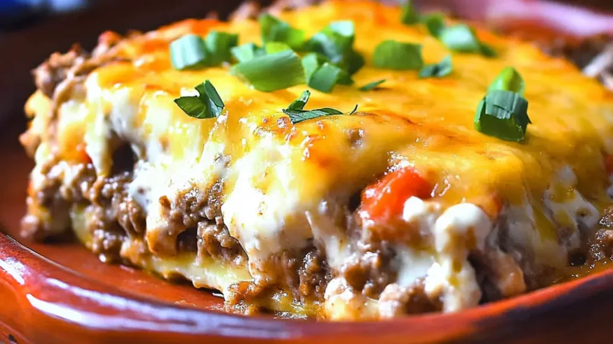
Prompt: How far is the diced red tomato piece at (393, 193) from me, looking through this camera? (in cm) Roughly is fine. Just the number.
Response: 17

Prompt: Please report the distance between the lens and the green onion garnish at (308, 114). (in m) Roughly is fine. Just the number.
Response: 0.18

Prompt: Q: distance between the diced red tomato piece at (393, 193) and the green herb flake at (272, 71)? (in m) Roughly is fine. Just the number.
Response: 0.04

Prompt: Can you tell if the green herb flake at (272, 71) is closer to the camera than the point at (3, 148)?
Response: yes

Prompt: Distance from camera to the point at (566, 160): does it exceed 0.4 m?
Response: no

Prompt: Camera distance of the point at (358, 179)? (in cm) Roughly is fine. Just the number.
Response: 17

